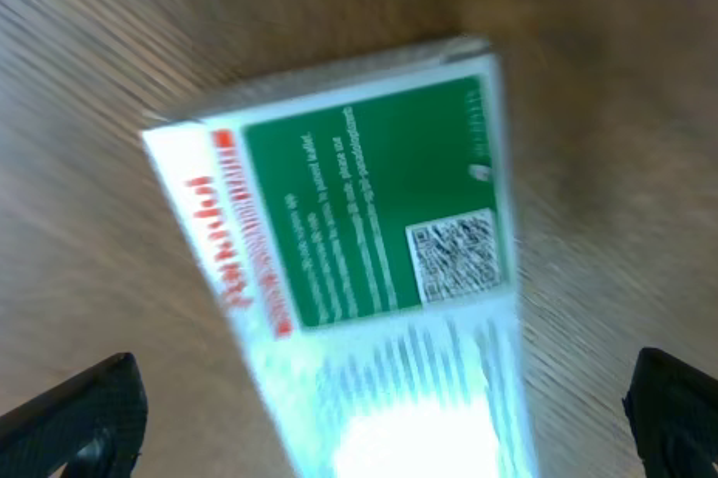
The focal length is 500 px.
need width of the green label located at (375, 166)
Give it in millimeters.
33
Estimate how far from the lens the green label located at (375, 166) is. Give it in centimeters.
7.2
